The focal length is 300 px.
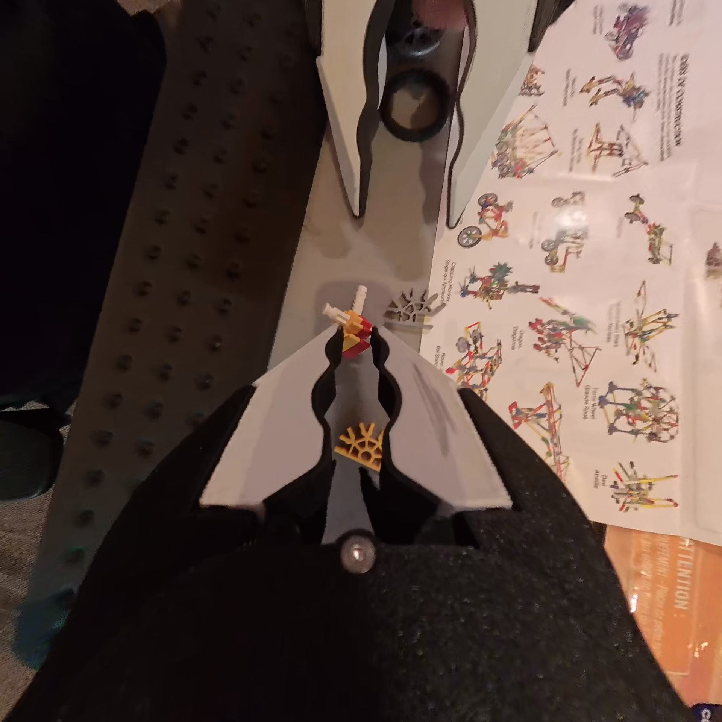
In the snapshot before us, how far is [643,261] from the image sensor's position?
0.175 metres

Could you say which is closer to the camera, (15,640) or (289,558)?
(289,558)

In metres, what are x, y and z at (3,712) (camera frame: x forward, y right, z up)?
(0.880, -1.038, -1.021)

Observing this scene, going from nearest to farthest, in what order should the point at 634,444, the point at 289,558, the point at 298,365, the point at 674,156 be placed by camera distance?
the point at 289,558
the point at 298,365
the point at 634,444
the point at 674,156

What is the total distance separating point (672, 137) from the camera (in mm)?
184

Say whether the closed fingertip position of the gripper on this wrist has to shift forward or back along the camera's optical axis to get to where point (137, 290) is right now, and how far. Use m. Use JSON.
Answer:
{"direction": "forward", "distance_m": 0.021}

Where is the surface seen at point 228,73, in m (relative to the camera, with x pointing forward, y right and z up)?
(0.181, -0.079, 0.172)

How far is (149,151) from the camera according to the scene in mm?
179

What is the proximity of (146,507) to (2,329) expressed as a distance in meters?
0.197

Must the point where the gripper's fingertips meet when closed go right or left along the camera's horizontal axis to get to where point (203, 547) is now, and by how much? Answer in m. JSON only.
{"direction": "left", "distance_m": 0.030}

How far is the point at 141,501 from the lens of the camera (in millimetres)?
63

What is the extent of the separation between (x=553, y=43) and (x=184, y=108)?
0.233 m

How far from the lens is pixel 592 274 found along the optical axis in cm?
17.6

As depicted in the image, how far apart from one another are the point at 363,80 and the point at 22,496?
430 mm

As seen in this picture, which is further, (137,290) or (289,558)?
(137,290)

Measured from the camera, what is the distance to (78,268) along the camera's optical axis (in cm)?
19.2

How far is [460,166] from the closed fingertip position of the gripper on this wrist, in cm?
8.5

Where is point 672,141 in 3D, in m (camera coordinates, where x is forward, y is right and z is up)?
(0.184, 0.189, 0.133)

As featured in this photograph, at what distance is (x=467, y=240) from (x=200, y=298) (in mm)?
163

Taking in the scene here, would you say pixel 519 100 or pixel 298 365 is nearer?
pixel 298 365

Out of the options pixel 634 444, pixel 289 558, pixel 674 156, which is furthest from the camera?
pixel 674 156

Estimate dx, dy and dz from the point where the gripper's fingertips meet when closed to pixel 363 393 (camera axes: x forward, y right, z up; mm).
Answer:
(33, 1, -35)

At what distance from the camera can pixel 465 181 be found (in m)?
0.139

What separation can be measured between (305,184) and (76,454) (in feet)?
0.677

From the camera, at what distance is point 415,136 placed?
0.191 metres

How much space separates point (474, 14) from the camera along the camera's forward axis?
0.109 m

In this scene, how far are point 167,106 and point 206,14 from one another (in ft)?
0.201
